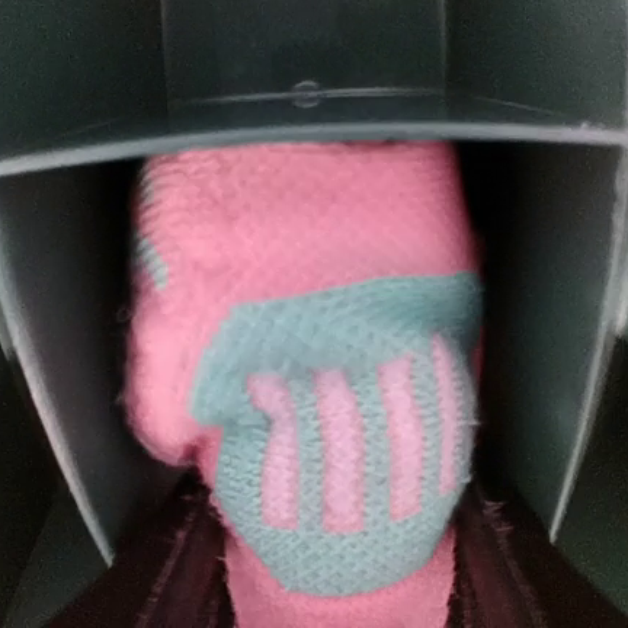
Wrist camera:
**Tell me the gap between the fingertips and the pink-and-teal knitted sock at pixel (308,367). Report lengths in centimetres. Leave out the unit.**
2.8

